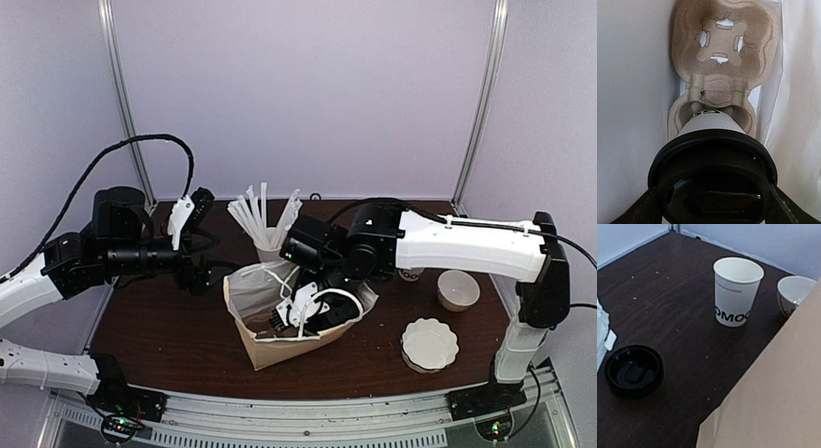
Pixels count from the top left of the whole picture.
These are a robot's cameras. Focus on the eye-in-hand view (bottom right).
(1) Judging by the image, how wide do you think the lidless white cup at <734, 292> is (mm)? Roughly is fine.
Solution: 75mm
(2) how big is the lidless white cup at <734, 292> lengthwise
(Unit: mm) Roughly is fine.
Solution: 130mm
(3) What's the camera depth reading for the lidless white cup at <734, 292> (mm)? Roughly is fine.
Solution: 515mm
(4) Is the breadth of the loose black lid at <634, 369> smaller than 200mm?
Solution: Yes
